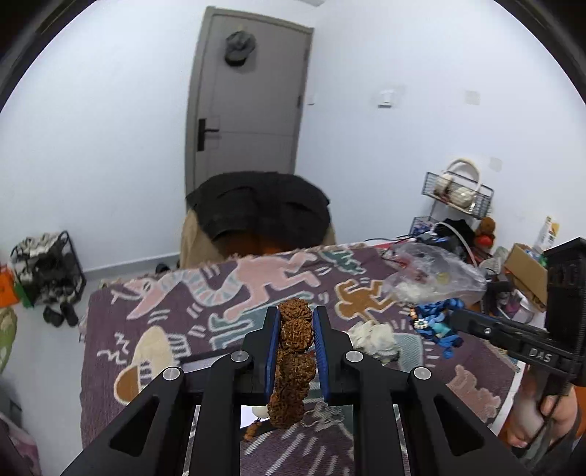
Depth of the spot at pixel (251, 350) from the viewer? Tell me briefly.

The distance between the lens and the spot at pixel (251, 350) is 8.5 centimeters.

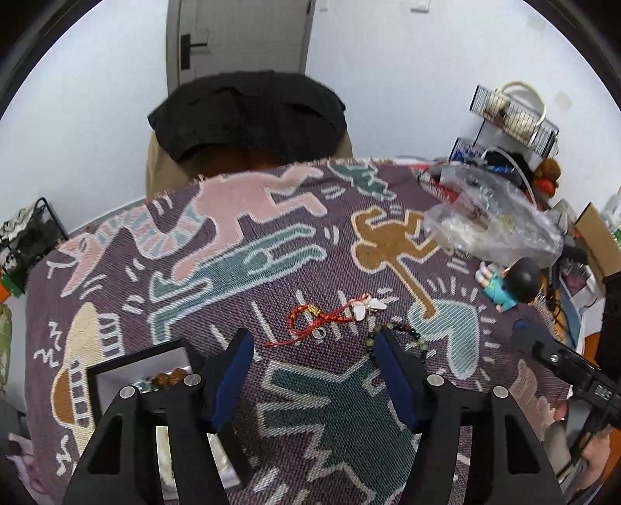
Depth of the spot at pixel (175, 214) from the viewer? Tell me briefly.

The distance between the lens and the spot at pixel (175, 214) is 29.3 centimeters.

